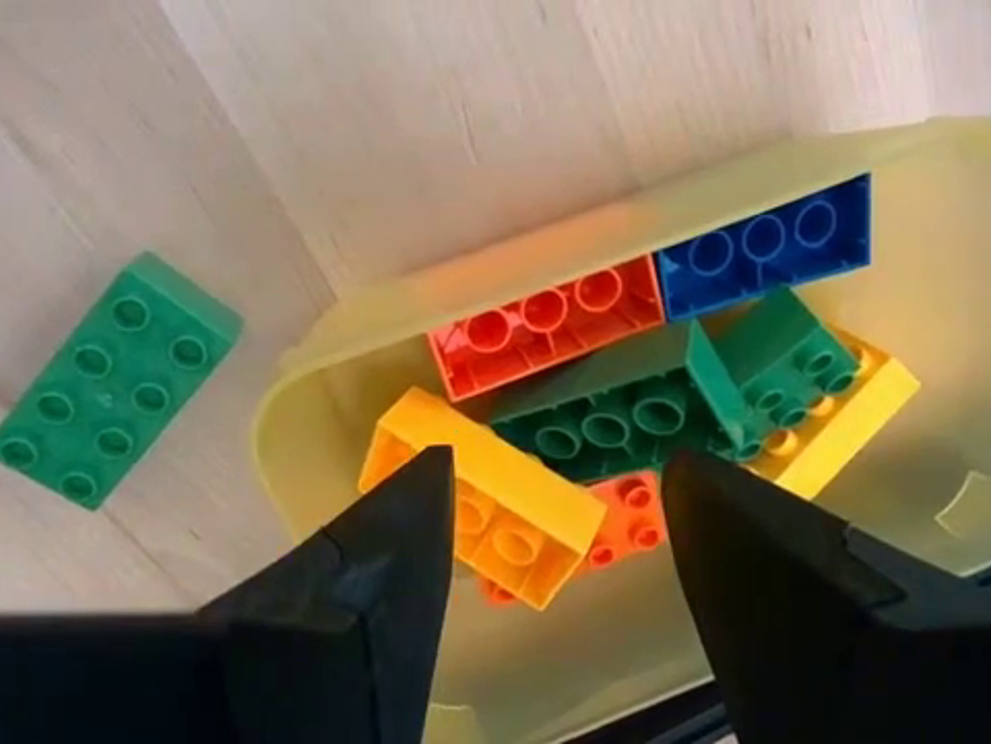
i wonder if the green brick is wider than 0.5 inches
Yes
What depth would a depth sensor at the camera report for the green brick in inches? Tell me briefly.
Approximately 7 inches.
How long is it, the green brick in inches? Tell me briefly.
I'd put the green brick at 3 inches.
Estimate the true distance between the green brick @ column 110, row 381 and the yellow tray @ column 987, row 311. Answer in inches. Tell me briefly.
roughly 9 inches
